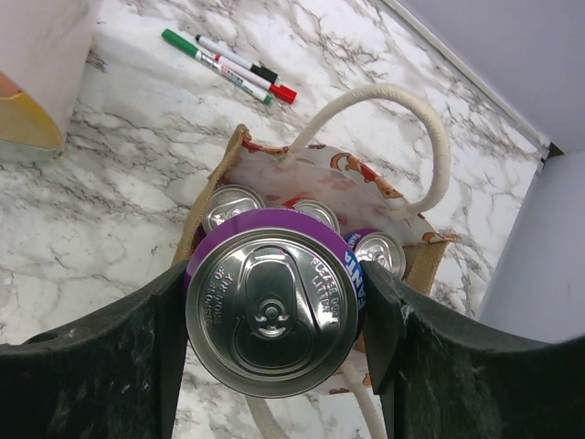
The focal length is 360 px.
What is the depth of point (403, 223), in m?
0.324
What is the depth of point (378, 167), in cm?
47.7
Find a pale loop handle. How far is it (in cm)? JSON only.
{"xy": [388, 91], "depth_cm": 20.0}
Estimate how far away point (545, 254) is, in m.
0.516
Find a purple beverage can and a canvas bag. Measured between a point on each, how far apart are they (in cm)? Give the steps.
Purple beverage can: pixel (275, 281), depth ≈ 11.3 cm
Canvas bag: pixel (325, 174), depth ≈ 31.2 cm
Offset in the image plane ≈ 6.8 cm
Depth offset = 31.2 − 11.3 = 19.9 cm
Total distance = √(offset in the image plane² + depth offset²) = √(6.8² + 19.9²) = 21.0 cm
